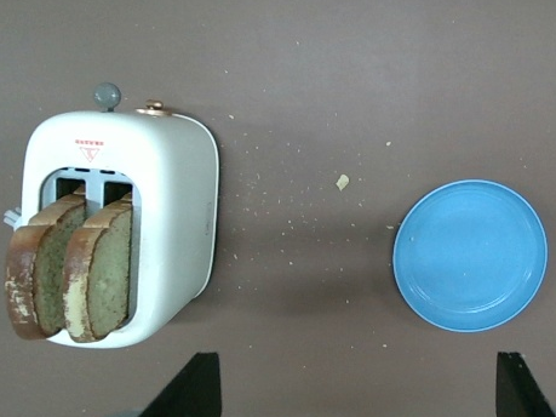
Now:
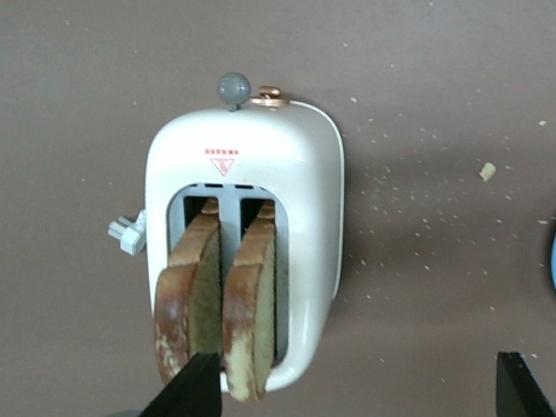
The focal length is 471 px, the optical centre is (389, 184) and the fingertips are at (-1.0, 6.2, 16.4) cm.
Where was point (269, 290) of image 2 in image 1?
[121, 256]
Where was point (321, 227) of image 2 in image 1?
[172, 209]
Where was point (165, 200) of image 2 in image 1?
[39, 180]
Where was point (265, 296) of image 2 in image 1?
[114, 258]
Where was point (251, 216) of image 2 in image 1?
[114, 198]
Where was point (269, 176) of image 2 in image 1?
[127, 164]
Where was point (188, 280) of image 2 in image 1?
[40, 235]
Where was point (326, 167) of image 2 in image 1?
[186, 164]
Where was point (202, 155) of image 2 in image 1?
[73, 144]
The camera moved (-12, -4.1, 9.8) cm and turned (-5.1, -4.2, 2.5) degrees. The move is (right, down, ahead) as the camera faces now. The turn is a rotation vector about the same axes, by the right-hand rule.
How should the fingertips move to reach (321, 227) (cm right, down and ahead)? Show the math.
Same point in image 1: (172, 209)
Lens distortion: small
With the camera's turn undone = (172, 209) rotated by (5.1, 4.2, -2.5) degrees = (213, 175)
Disparity in x = 213 − 321 = -108 px
Pixels from centre = 213 − 389 = -176 px
Depth = (focal length × move right − pixels from centre × move ahead) ÷ disparity = (471 × (-12) − (-176) × 9.8) ÷ (-108) = (-5652 − (-1724.8)) ÷ (-108) = -3927.2 ÷ (-108) = 36.4 cm
Right of the camera = (x − centre x) × depth ÷ focal length = (321 − 389) × 36.4 ÷ 471 = -5.3 cm
Down from the camera = (y − centre y) × depth ÷ focal length = (227 − 184) × 36.4 ÷ 471 = 3.3 cm
From the fingertips = (right, down, depth) − fingertips = (-5.3, 3.3, 36.4) − (-1.0, 6.2, 16.4) = (-4.3, -2.9, 20.0) cm
Between the fingers? no
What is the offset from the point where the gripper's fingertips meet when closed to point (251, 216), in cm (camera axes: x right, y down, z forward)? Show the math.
Same point in image 1: (114, 198)
Lens distortion: small
With the camera's turn undone = (114, 198) rotated by (5.1, 4.2, -2.5) degrees = (158, 167)
Disparity in x = 158 − 251 = -93 px
Pixels from centre = 158 − 389 = -231 px
Depth = (focal length × move right − pixels from centre × move ahead) ÷ disparity = (471 × (-12) − (-231) × 9.8) ÷ (-93) = (-5652 − (-2263.8)) ÷ (-93) = -3388.2 ÷ (-93) = 36.4 cm
Right of the camera = (x − centre x) × depth ÷ focal length = (251 − 389) × 36.4 ÷ 471 = -10.7 cm
Down from the camera = (y − centre y) × depth ÷ focal length = (216 − 184) × 36.4 ÷ 471 = 2.5 cm
From the fingertips = (right, down, depth) − fingertips = (-10.7, 2.5, 36.4) − (-1.0, 6.2, 16.4) = (-9.7, -3.7, 20.0) cm
Between the fingers? no
